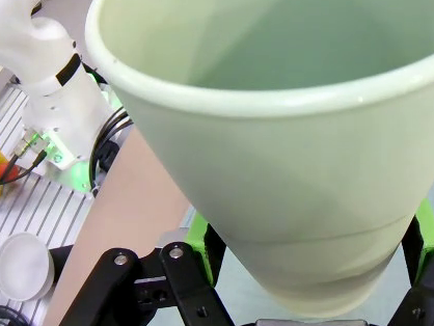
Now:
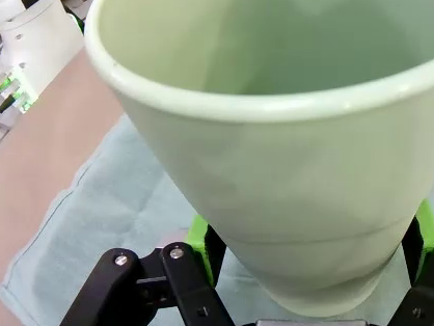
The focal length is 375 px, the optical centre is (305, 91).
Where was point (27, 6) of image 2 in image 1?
[62, 84]
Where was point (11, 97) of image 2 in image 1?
[44, 151]
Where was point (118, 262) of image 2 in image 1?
on the gripper
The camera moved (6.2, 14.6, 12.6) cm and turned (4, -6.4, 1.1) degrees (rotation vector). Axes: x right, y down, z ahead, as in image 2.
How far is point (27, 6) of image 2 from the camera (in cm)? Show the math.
Match in image 1: (62, 84)
Lens distortion: too large to triangulate
Depth by eye ~ 39.8 cm
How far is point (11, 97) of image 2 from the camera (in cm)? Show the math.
Match in image 1: (44, 151)
Lens distortion: too large to triangulate
Depth by eye ~ 45.8 cm
